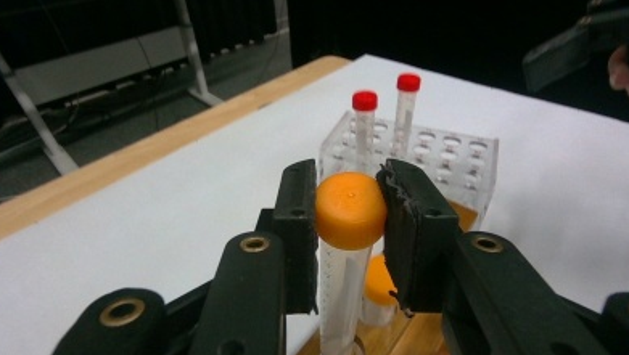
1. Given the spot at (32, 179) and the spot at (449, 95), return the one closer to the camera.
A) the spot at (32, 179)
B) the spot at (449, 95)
B) the spot at (449, 95)
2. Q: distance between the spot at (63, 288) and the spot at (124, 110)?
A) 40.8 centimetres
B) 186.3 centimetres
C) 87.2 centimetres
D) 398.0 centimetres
B) 186.3 centimetres
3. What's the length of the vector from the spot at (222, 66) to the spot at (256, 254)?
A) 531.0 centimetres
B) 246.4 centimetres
B) 246.4 centimetres
